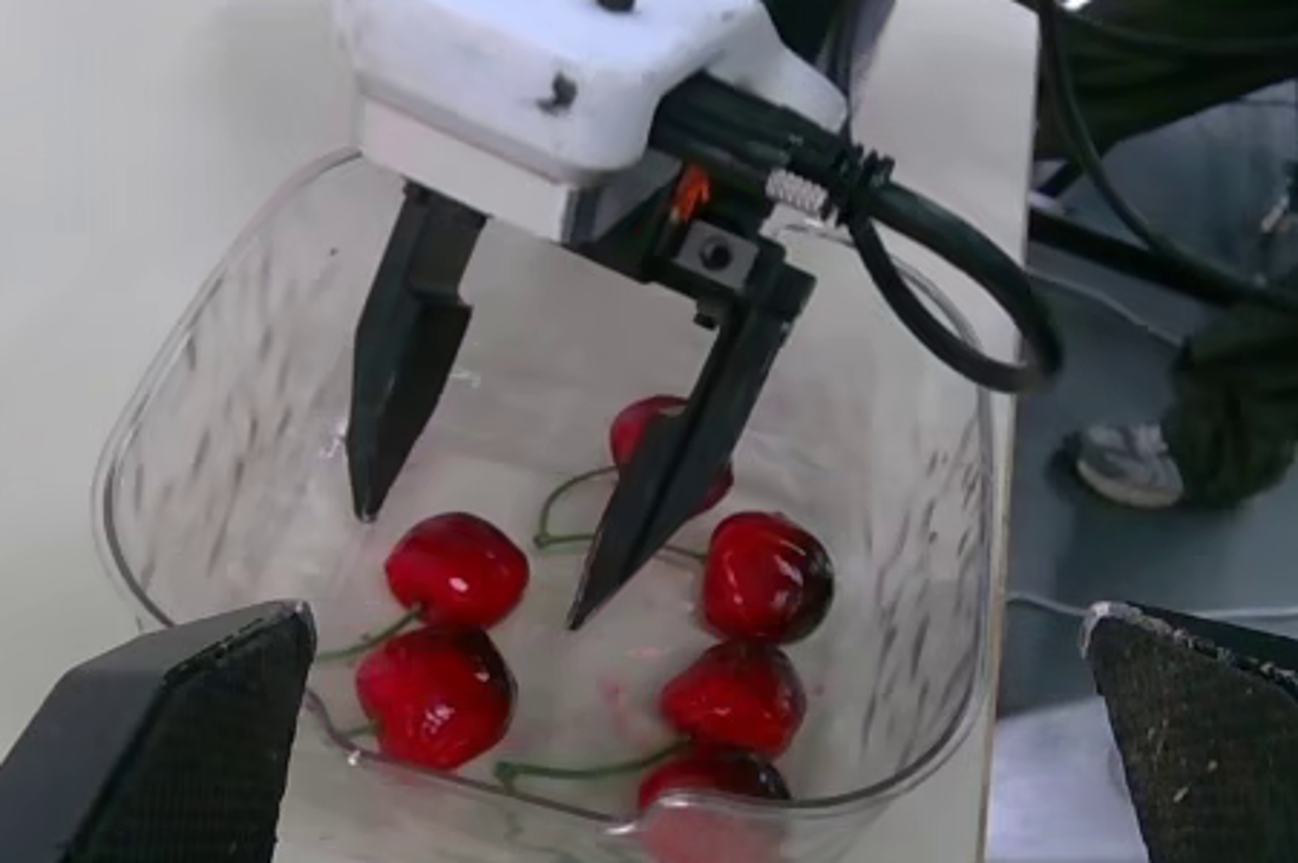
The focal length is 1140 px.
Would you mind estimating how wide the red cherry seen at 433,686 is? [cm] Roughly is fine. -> 3cm
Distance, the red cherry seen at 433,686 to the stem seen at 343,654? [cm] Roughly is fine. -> 3cm
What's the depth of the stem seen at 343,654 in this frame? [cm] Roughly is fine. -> 25cm
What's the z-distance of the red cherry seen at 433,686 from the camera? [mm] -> 230mm
